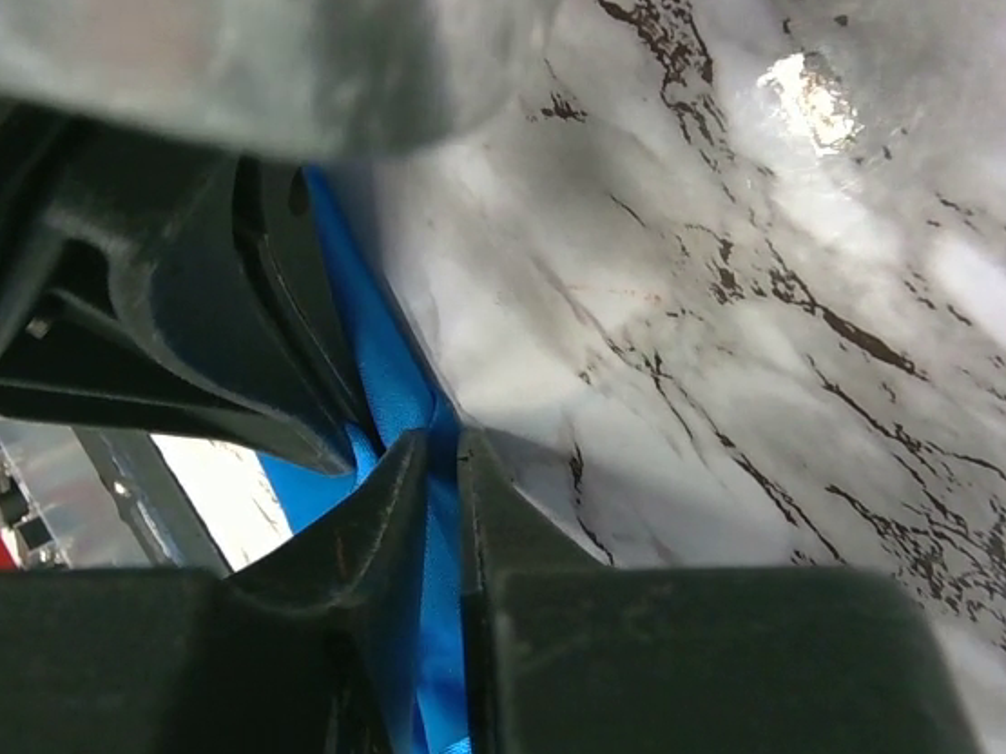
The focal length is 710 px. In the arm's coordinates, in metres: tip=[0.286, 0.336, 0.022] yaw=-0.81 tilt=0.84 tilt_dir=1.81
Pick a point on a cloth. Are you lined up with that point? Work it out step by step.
Cloth: at (405, 403)
Going straight down, the gripper lands at: (453, 439)
Gap right in the picture ≈ -0.011 m
Gap up in the picture ≈ 0.007 m
Picture right, in the arm's axes = (cos(yaw), sin(yaw)) = (cos(-0.81), sin(-0.81)) = (0.689, -0.724)
Picture up, in the arm's axes = (-sin(yaw), cos(yaw)) = (0.724, 0.689)
Move = gap right × picture right + gap up × picture up = -0.011 × (0.689, -0.724) + 0.007 × (0.724, 0.689) = (-0.003, 0.013) m
Target = tip + move = (0.286, 0.336) + (-0.003, 0.013) = (0.283, 0.349) m
Distance to move = √((-0.003)² + 0.013²) = 0.013 m
Lined up (within 0.02 m)? 0.013 < 0.02, so yes
